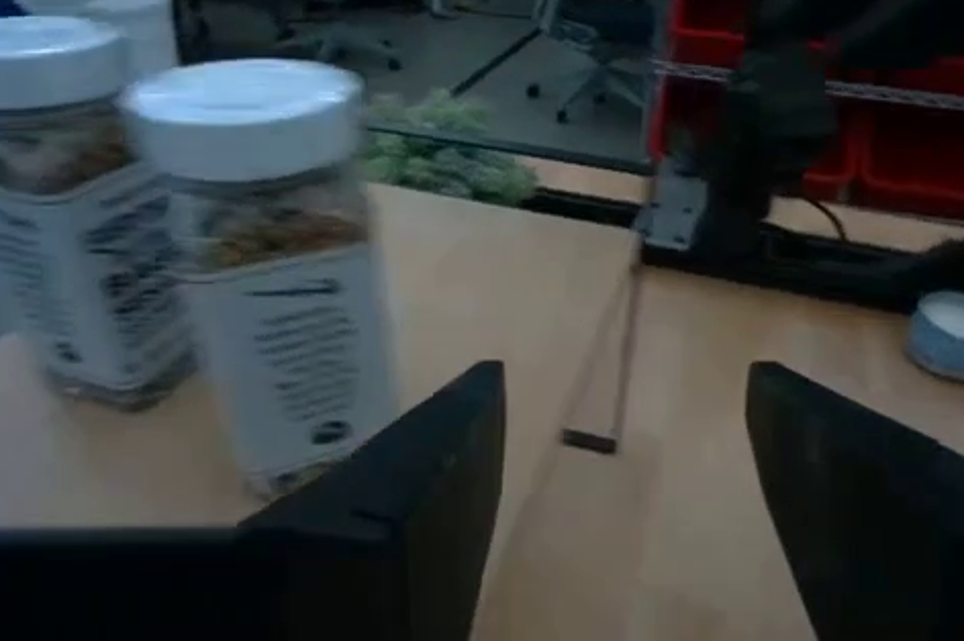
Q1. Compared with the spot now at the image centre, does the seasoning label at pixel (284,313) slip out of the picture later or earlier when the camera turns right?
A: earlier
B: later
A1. A

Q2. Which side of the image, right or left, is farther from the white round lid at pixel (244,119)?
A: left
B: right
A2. B

